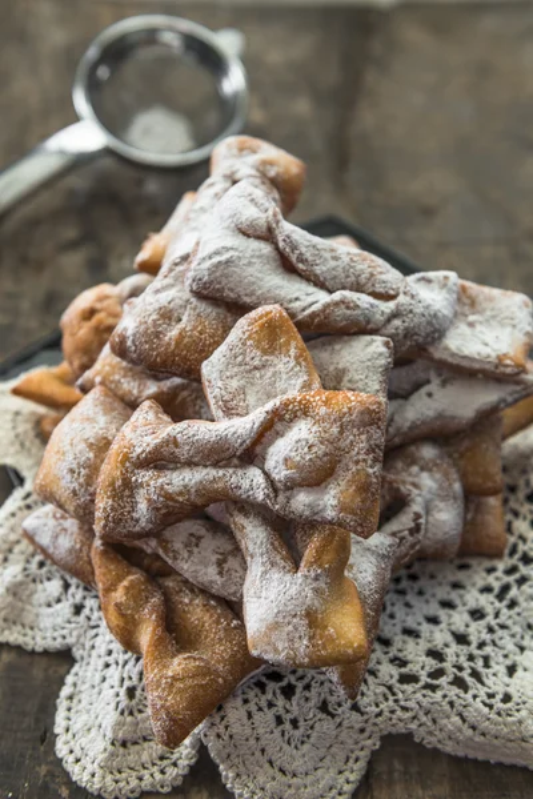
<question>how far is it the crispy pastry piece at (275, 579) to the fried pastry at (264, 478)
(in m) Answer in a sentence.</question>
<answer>The crispy pastry piece at (275, 579) and the fried pastry at (264, 478) sit about 0.031 m from each other.</answer>
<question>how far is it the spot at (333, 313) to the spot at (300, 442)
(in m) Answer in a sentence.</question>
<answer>The spot at (333, 313) and the spot at (300, 442) sit about 0.052 m from each other.</answer>
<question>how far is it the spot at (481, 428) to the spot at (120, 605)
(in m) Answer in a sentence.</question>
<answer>The spot at (481, 428) and the spot at (120, 605) sit about 0.137 m from each other.</answer>
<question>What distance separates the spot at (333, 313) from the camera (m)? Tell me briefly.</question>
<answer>The scene depth at the spot at (333, 313) is 0.436 m.</answer>
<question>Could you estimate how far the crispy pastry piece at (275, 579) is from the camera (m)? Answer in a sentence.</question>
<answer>Along the camera's viewing axis, the crispy pastry piece at (275, 579) is 0.416 m out.</answer>
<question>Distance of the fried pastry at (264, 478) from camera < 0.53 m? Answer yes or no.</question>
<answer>Yes.</answer>
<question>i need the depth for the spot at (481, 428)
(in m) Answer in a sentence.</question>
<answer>The spot at (481, 428) lies at roughly 0.486 m from the camera.</answer>
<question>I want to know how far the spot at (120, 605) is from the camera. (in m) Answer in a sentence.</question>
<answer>From where the picture was taken, the spot at (120, 605) is about 0.444 m away.</answer>
